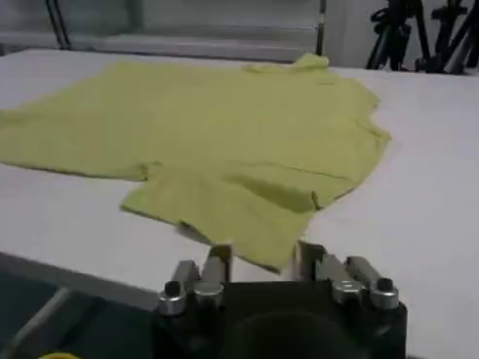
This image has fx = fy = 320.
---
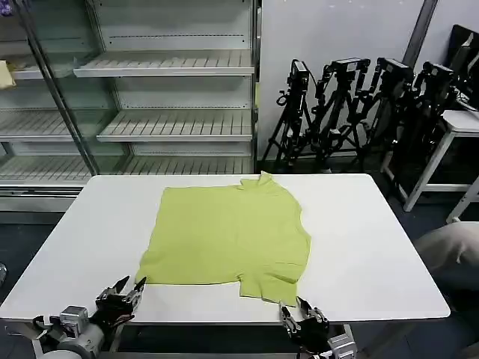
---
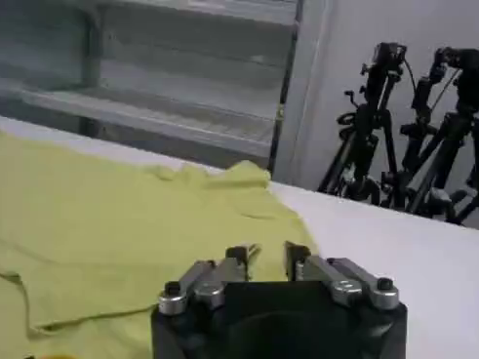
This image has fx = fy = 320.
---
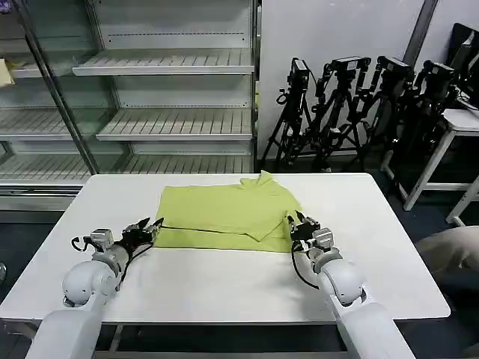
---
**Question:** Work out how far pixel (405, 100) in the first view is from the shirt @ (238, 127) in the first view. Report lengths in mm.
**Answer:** around 270 mm

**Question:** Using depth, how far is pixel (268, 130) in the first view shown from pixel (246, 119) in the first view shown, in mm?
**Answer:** around 47 mm

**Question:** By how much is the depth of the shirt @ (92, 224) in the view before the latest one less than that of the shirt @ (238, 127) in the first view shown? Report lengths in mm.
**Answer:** 95 mm

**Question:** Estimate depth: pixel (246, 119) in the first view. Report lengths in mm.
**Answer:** around 428 mm

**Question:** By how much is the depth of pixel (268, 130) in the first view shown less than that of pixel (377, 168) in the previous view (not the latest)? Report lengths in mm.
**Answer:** 899 mm

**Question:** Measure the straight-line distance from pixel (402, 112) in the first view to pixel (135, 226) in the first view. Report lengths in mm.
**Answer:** around 383 mm

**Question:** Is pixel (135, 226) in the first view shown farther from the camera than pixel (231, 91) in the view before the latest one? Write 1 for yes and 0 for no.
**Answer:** 0

